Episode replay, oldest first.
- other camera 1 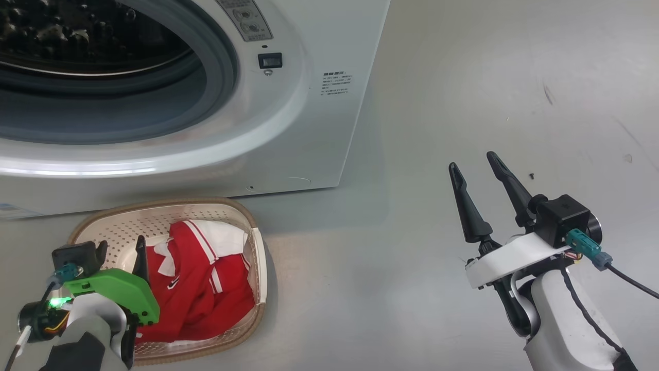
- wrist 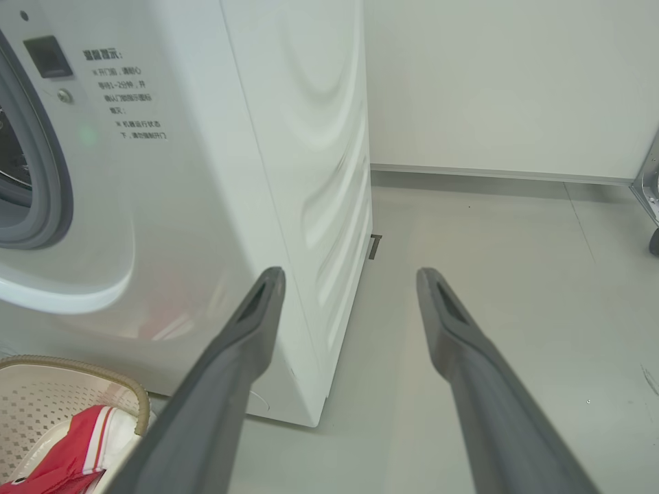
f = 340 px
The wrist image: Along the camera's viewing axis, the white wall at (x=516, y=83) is 68.6 cm out.
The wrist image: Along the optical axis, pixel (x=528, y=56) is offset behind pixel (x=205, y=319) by 33.8 cm.
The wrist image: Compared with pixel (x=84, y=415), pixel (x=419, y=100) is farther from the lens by 33.8 cm.
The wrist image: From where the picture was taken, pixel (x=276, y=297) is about 10.0 cm away.
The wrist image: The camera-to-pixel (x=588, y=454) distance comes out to 40.4 cm.
